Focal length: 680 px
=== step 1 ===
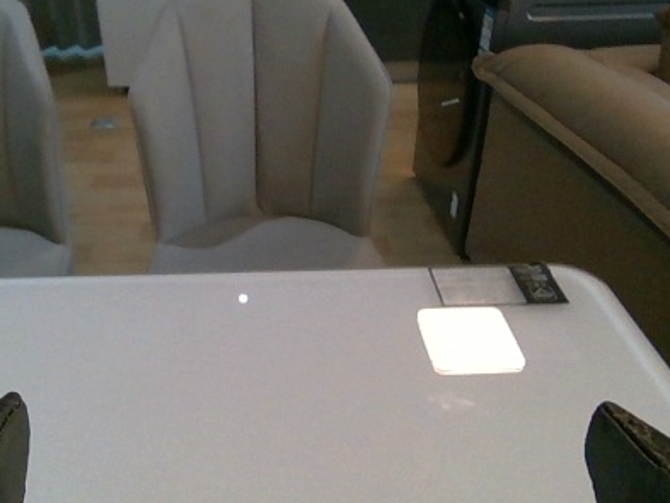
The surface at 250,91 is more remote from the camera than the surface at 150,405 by 61.1 centimeters.
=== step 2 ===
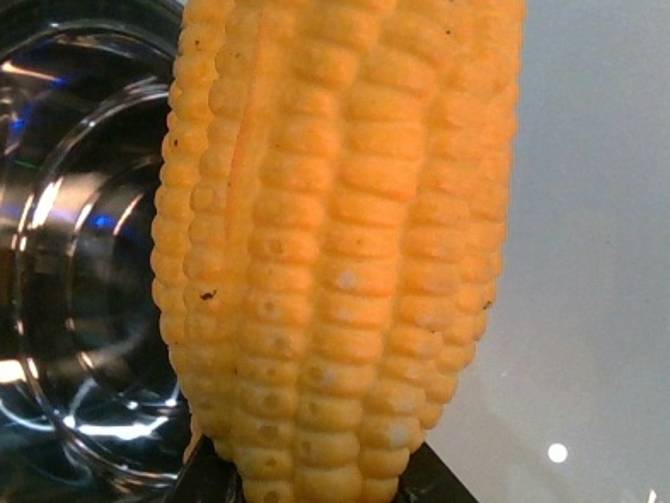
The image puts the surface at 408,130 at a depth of 7.6 centimeters.
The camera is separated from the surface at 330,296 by 7.6 centimeters.
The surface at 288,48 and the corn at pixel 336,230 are 2.2 centimeters apart.
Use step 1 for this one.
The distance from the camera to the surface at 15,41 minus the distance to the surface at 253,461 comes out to 57.5 centimeters.
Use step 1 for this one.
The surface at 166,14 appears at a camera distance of 112.6 centimeters.
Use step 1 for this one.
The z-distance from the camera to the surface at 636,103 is 130.3 centimeters.
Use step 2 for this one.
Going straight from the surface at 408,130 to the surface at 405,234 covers 1.1 centimeters.
